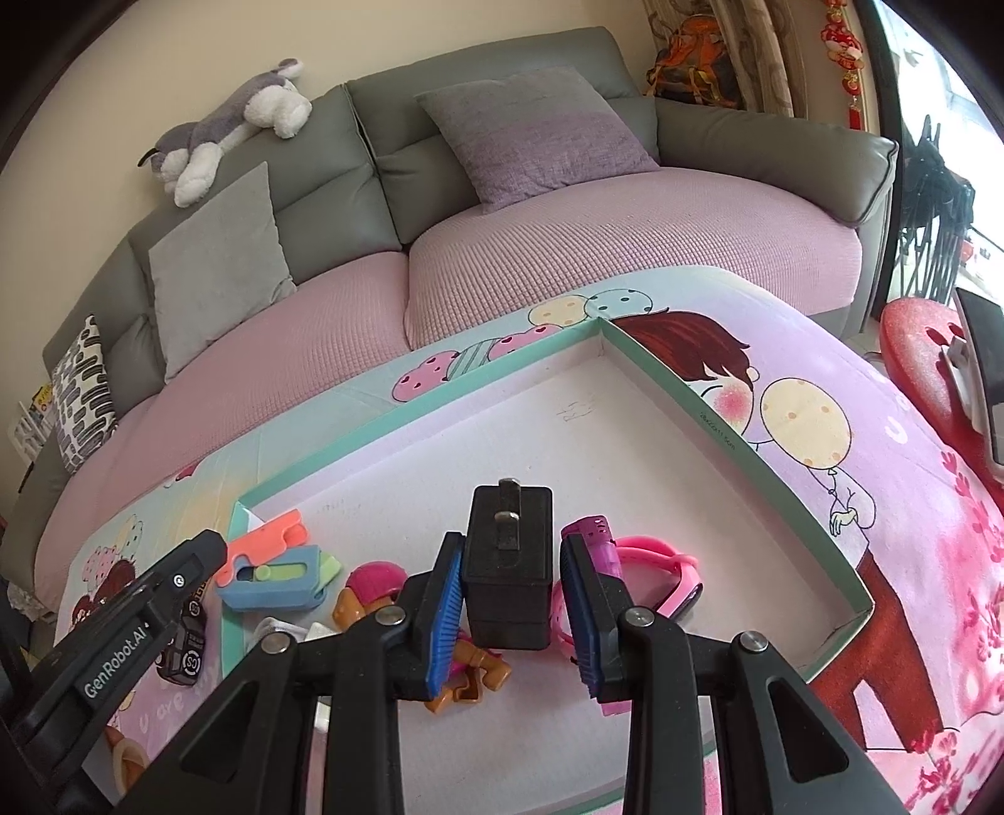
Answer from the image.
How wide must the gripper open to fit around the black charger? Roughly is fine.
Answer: About 3 cm, judging by the image.
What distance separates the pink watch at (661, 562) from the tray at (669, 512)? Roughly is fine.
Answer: 4 cm or so.
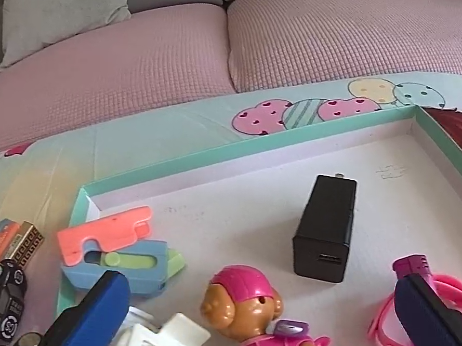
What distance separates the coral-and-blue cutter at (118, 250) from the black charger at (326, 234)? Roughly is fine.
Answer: 13 cm or so.
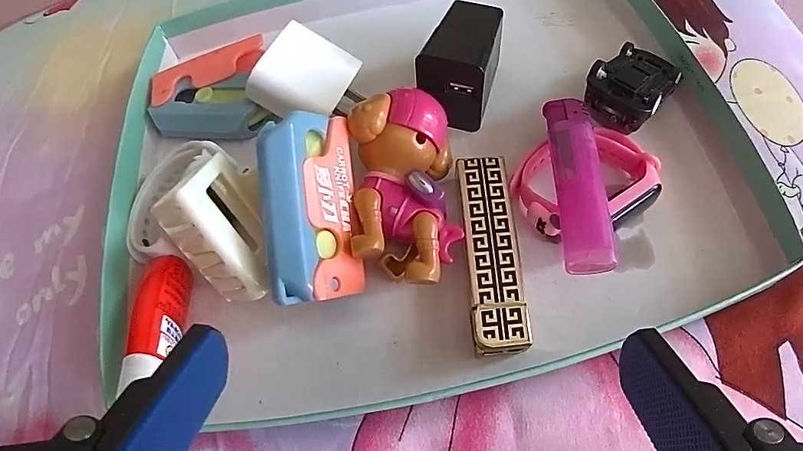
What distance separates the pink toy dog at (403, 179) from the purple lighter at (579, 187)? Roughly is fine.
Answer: 7 cm or so.
